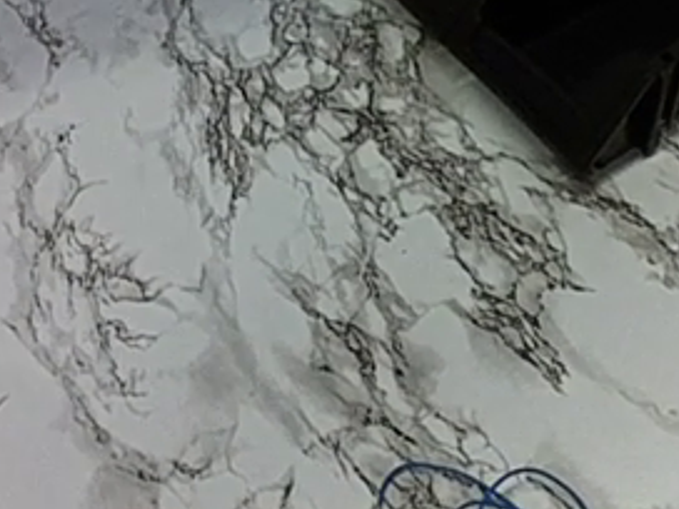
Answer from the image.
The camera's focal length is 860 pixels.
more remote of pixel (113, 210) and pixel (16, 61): pixel (16, 61)
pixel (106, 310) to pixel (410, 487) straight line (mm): 189
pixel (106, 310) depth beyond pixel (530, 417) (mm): 63
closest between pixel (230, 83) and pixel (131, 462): pixel (131, 462)
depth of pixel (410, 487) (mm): 385
